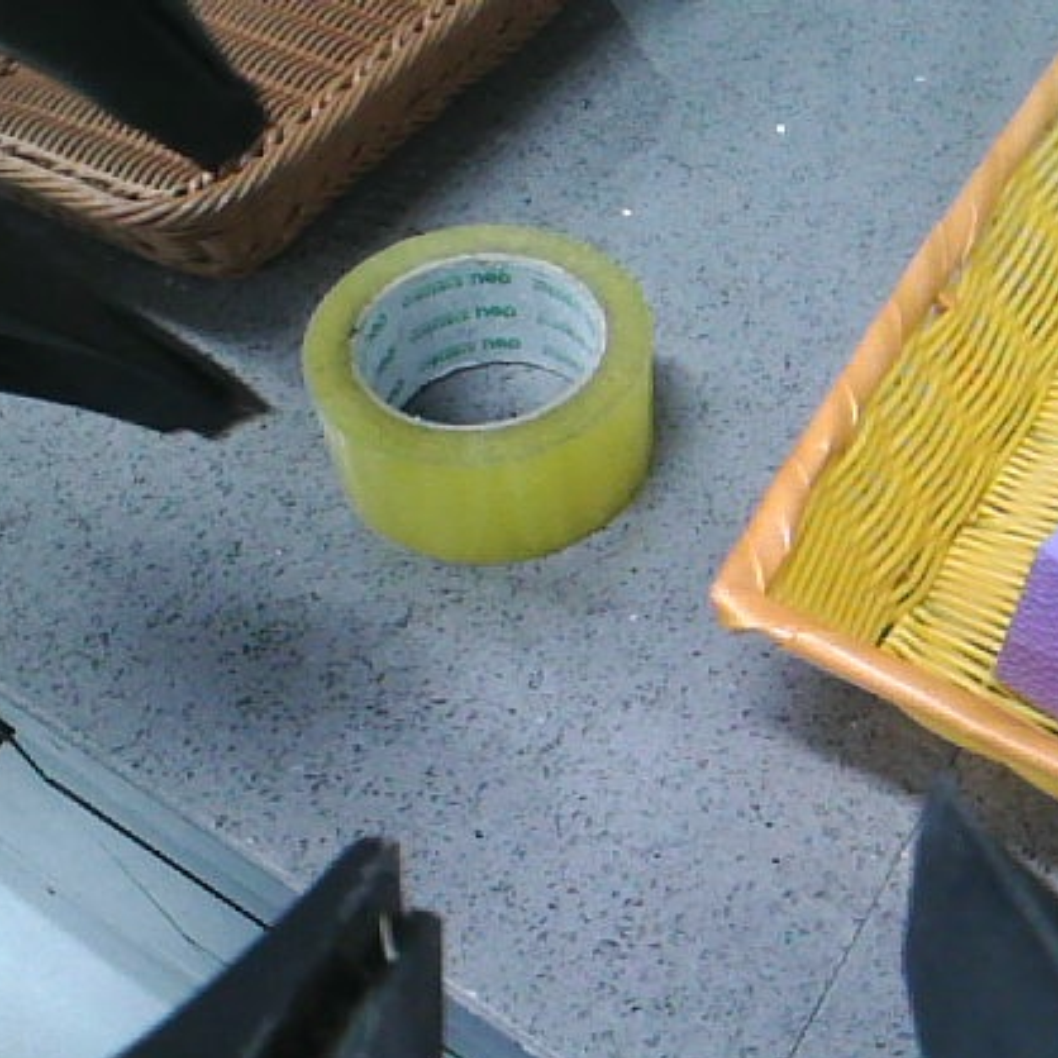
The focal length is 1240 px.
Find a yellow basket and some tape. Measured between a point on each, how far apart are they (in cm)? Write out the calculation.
Yellow basket: pixel (1049, 322), depth ≈ 43.0 cm
Tape: pixel (454, 302), depth ≈ 43.0 cm
Difference across the image ≈ 20.5 cm
Depth difference = 43.0 - 43.0 = 0.0 cm
Straight-line distance = √(difference across the image² + depth difference²) = √(20.5² + 0.0²) = 20.5 cm
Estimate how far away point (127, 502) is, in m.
0.422
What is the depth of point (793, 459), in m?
0.337
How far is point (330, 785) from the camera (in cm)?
35.7
